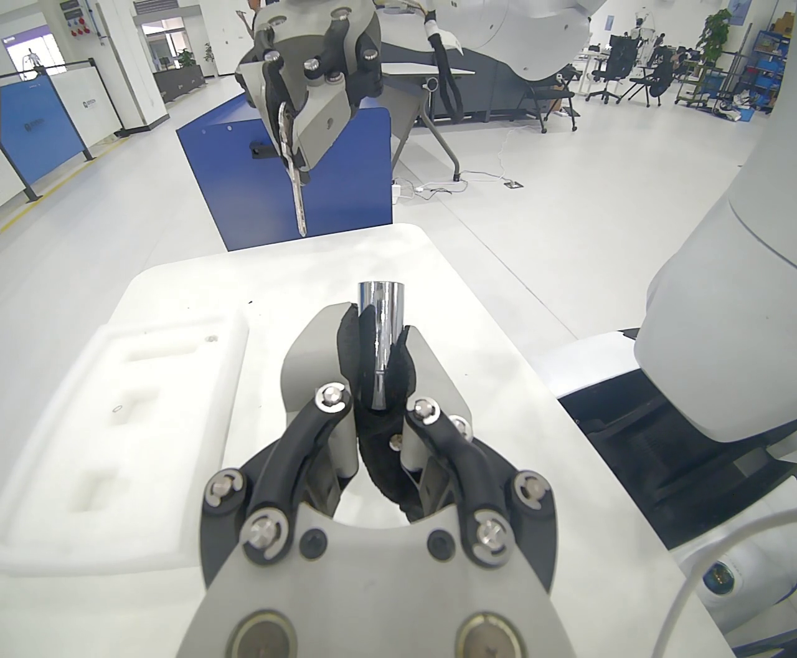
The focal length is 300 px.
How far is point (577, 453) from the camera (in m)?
0.294
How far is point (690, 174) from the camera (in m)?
2.572
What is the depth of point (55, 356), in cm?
127.2
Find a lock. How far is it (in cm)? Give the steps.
Position in the image: (380, 330)
Edges: (381, 281), (381, 410)
Apparent size = 410 - 281 = 129 px
Physical size ≈ 5.0 cm
Depth = focal length · physical size / apparent size = 300 · 5.0 / 129 = 11.6 cm
